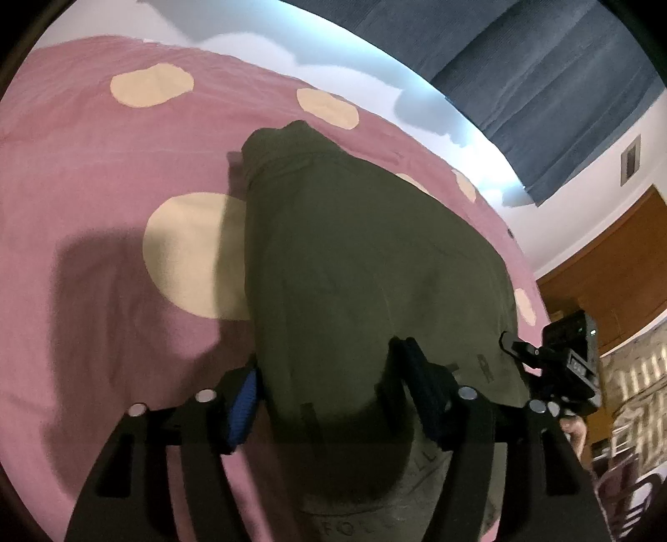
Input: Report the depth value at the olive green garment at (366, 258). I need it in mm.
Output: Roughly 139 millimetres from the viewpoint.
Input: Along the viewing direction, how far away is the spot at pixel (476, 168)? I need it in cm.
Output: Maybe 79.7 centimetres.
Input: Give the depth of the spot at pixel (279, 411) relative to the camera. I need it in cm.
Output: About 8.9 centimetres from the camera.
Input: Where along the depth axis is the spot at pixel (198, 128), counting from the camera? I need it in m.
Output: Somewhere near 0.180 metres.
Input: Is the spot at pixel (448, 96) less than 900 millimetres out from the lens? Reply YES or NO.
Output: YES.
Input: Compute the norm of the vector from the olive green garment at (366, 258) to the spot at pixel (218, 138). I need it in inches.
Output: Somewhere around 6.9 inches.
